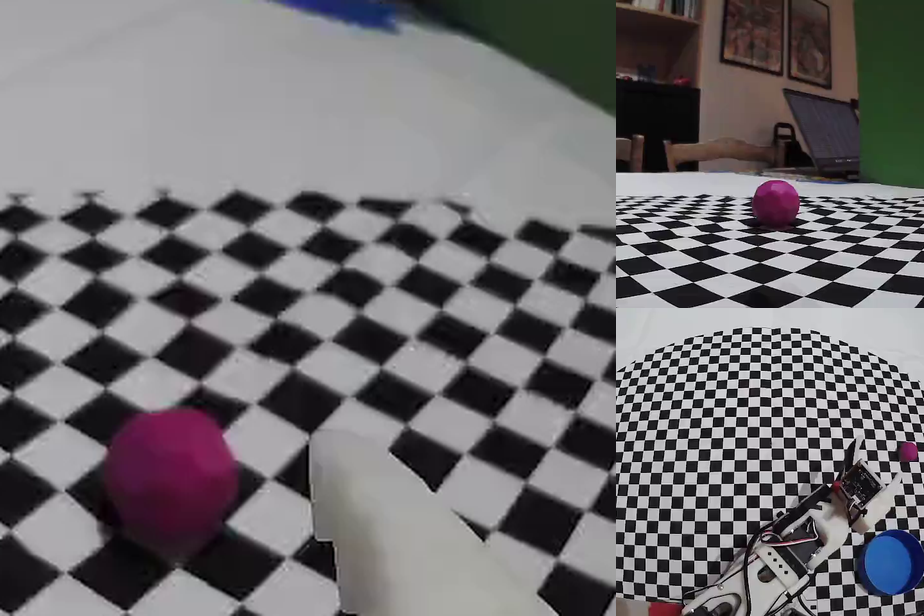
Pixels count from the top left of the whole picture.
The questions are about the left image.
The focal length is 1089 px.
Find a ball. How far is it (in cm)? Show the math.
Pixel: (174, 474)
Endpoints: (129, 538), (209, 417)
Apparent size = √((209 - 129)² + (538 - 417)²) = 145 px
True size ≈ 3.7 cm
Distance from the camera = focal length × true size / apparent size = 1089 × 3.7 / 145 = 27.8 cm
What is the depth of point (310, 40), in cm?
55.5
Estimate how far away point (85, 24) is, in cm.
56.7
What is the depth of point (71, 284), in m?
0.367
